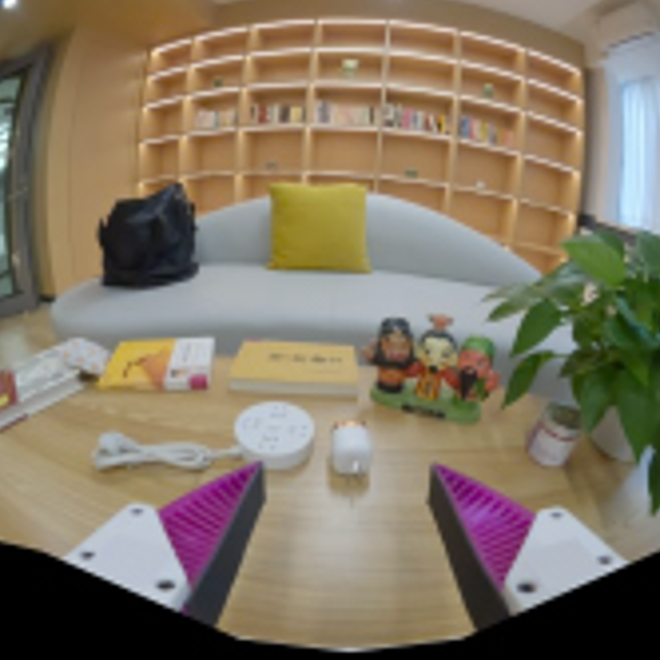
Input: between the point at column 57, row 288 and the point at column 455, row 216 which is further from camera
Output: the point at column 455, row 216
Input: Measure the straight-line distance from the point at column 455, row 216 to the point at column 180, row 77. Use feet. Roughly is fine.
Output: 9ft
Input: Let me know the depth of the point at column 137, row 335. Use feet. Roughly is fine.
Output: Around 3ft.
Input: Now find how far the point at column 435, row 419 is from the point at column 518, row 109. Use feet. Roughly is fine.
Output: roughly 9ft
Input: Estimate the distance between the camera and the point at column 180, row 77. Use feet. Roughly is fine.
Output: 7ft.
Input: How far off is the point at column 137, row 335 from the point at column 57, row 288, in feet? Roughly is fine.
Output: I'd say 6ft.
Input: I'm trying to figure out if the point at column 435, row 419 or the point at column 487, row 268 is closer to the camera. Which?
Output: The point at column 435, row 419, I think.
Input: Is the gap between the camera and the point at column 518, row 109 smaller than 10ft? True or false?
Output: true
